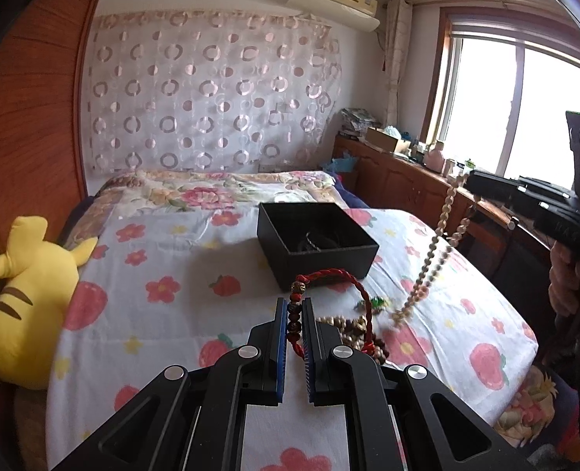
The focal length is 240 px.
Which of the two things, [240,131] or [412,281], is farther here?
[240,131]

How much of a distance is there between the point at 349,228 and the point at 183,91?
6.331 feet

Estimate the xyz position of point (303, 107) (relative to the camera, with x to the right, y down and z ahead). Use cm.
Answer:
(11.8, -117.3, 197.8)

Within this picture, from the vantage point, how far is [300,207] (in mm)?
366

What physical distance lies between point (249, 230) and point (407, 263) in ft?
0.881

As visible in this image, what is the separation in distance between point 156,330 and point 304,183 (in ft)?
4.169

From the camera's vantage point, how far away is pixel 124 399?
131mm

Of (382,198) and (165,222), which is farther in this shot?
(382,198)

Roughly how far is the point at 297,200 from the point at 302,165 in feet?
3.957

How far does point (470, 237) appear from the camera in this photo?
1.249 m

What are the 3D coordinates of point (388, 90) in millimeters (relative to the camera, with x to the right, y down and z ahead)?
(919, -1383, 1837)

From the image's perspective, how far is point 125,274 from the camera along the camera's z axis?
10.03 inches

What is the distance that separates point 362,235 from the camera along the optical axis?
321mm

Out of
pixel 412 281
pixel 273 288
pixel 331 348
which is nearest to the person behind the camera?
pixel 331 348

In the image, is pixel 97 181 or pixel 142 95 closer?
pixel 142 95

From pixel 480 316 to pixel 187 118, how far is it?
83.90 inches

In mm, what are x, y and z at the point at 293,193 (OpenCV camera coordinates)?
(20, -229, 1283)

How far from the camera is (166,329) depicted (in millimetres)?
205

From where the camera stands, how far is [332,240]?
1.229ft

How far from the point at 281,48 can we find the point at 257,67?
281mm

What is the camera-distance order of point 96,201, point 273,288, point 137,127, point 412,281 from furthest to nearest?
point 137,127 → point 96,201 → point 412,281 → point 273,288

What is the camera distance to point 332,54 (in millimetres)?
1758

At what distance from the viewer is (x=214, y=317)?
0.232 m
